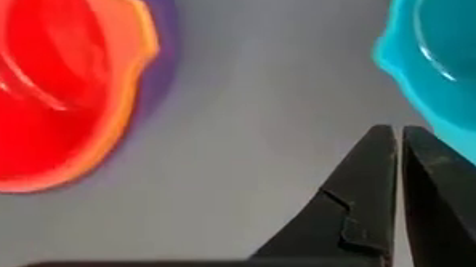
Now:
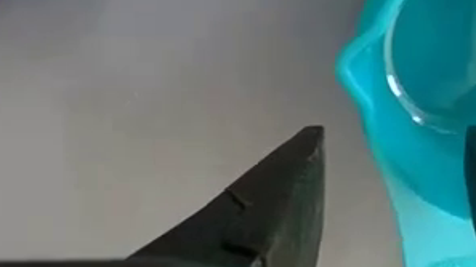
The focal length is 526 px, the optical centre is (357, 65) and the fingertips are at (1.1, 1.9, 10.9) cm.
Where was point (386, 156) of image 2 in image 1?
[422, 105]
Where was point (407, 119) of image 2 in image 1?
[438, 75]
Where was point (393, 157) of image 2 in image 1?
[428, 105]
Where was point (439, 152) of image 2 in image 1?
[464, 93]
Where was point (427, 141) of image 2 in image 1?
[454, 88]
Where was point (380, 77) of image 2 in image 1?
[413, 52]
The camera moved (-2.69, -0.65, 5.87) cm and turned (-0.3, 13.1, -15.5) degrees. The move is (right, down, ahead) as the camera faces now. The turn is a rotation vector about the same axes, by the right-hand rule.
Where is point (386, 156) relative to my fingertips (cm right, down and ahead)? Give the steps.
In image 1: (422, 105)
Lens distortion: small
Without the rotation = (422, 105) rotated by (0.3, -13.1, 15.5) degrees = (290, 102)
Shift in x = 290 − 386 = -96 px
Pixels from centre = 290 − 357 = -67 px
Depth = (focal length × move right − pixels from centre × move ahead) ÷ shift = (526 × (-2.69) − (-67) × 5.87) ÷ (-96) = (-1414.94 − (-393.29)) ÷ (-96) = -1021.65 ÷ (-96) = 10.6 cm
Right of the camera = (x − centre x) × depth ÷ focal length = (386 − 357) × 10.6 ÷ 526 = 0.6 cm
Down from the camera = (y − centre y) × depth ÷ focal length = (156 − 65) × 10.6 ÷ 526 = 1.8 cm
From the fingertips = (right, down, depth) − fingertips = (0.6, 1.8, 10.6) − (1.1, 1.9, 10.9) = (-0.5, -0.1, -0.3) cm
Would the fingertips close on that exact spot? yes
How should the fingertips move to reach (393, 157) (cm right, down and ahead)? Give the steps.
In image 1: (428, 105)
Lens distortion: small
Without the rotation = (428, 105) rotated by (0.3, -13.1, 15.5) degrees = (296, 103)
Shift in x = 296 − 393 = -97 px
Pixels from centre = 296 − 357 = -61 px
Depth = (focal length × move right − pixels from centre × move ahead) ÷ shift = (526 × (-2.69) − (-61) × 5.87) ÷ (-97) = (-1414.94 − (-358.07)) ÷ (-97) = -1056.87 ÷ (-97) = 10.9 cm
Right of the camera = (x − centre x) × depth ÷ focal length = (393 − 357) × 10.9 ÷ 526 = 0.7 cm
Down from the camera = (y − centre y) × depth ÷ focal length = (157 − 65) × 10.9 ÷ 526 = 1.9 cm
From the fingertips = (right, down, depth) − fingertips = (0.7, 1.9, 10.9) − (1.1, 1.9, 10.9) = (-0.4, 0.0, 0.0) cm
Would the fingertips close on that exact spot? yes
